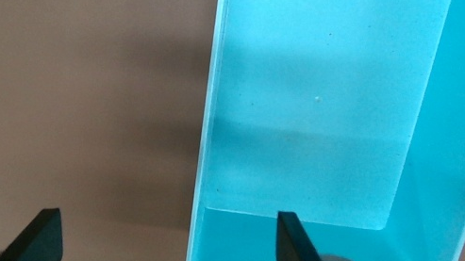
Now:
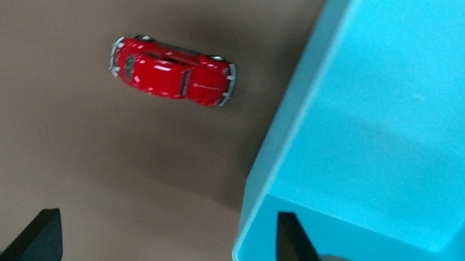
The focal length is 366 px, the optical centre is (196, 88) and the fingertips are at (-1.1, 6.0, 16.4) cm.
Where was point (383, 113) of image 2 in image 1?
[292, 117]
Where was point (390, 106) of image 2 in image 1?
[296, 109]
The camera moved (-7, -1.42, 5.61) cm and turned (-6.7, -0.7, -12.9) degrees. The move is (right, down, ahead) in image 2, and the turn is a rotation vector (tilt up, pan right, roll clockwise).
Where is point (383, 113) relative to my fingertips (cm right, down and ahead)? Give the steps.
In image 1: (292, 117)
Lens distortion: small
With the camera's turn undone = (292, 117) rotated by (6.7, 0.7, 12.9) degrees = (292, 96)
Parallax in x = 292 - 383 = -91 px
Pixels from centre = 292 - 196 = 96 px
Depth = (focal length * move right - pixels from centre * move ahead) / parallax = (366 * (-7) - 96 * 5.61) / (-91) = (-2562 - 538.56) / (-91) = -3100.56 / (-91) = 34.1 cm
Right of the camera = (x - centre x) * depth / focal length = (383 - 196) * 34.1 / 366 = 17.4 cm
Down from the camera = (y - centre y) * depth / focal length = (113 - 88) * 34.1 / 366 = 2.3 cm
Offset = (right, down, depth) - fingertips = (17.4, 2.3, 34.1) - (-1.1, 6.0, 16.4) = (18.5, -3.7, 17.7) cm
Between the fingers? no
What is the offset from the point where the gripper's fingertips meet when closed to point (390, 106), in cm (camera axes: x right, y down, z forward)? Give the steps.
In image 1: (296, 109)
Lens distortion: small
With the camera's turn undone = (296, 109) rotated by (6.7, 0.7, 12.9) degrees = (298, 89)
Parallax in x = 298 - 390 = -92 px
Pixels from centre = 298 - 196 = 102 px
Depth = (focal length * move right - pixels from centre * move ahead) / parallax = (366 * (-7) - 102 * 5.61) / (-92) = (-2562 - 572.22) / (-92) = -3134.22 / (-92) = 34.1 cm
Right of the camera: about 18.3 cm
Down from the camera: about 1.7 cm
Offset = (right, down, depth) - fingertips = (18.3, 1.7, 34.1) - (-1.1, 6.0, 16.4) = (19.4, -4.3, 17.7) cm
Between the fingers? no
